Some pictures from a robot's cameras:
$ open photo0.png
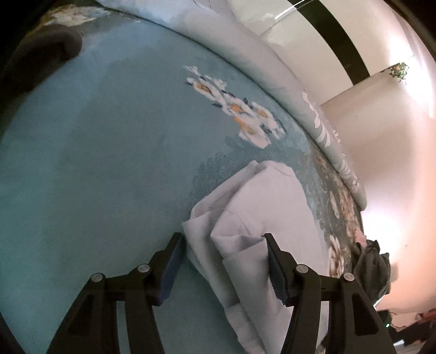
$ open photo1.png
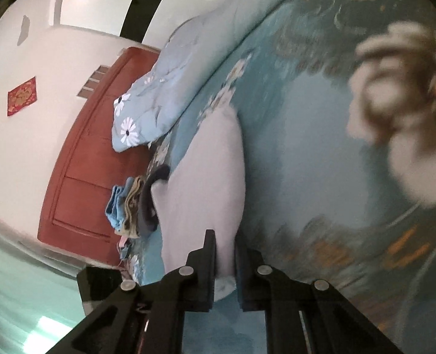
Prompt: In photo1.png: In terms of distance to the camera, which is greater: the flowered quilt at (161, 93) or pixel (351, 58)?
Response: The flowered quilt at (161, 93).

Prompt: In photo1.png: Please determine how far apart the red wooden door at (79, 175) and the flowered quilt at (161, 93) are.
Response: 66.6 centimeters.

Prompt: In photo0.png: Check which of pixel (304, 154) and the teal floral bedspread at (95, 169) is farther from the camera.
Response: Pixel (304, 154).

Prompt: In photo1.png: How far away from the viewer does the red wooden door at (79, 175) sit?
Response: 88.7 centimeters.

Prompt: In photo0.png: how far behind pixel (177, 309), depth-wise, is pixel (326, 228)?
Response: 21.5 centimeters.

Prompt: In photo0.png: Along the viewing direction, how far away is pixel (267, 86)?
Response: 36.3 centimeters.

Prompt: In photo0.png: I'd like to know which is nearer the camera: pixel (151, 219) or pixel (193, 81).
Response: Pixel (151, 219).

